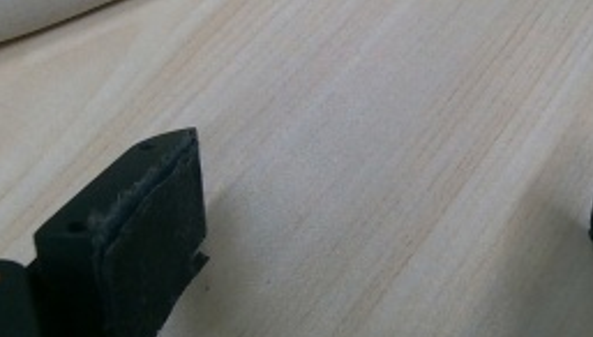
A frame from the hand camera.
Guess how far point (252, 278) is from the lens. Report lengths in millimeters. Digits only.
106
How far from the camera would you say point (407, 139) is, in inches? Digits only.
4
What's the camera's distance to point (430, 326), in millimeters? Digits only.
98
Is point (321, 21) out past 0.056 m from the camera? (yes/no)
Yes.
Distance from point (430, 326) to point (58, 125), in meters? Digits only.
0.09
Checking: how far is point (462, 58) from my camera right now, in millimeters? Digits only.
120
